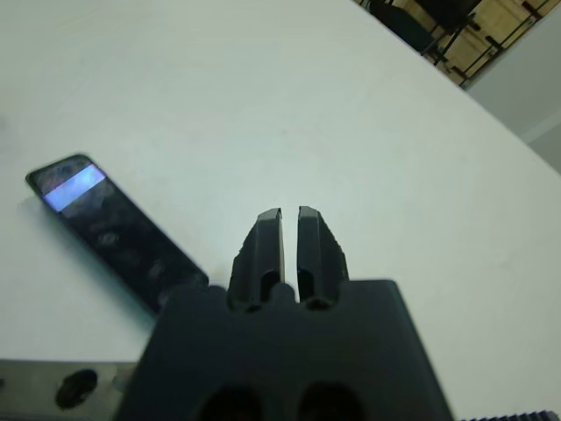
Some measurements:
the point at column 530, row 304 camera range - 0.264 m
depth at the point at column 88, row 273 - 0.120 m
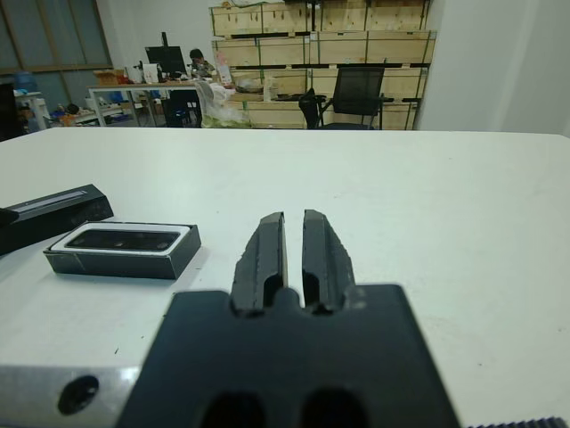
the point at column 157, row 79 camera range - 3.099 m
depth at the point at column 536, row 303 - 0.185 m
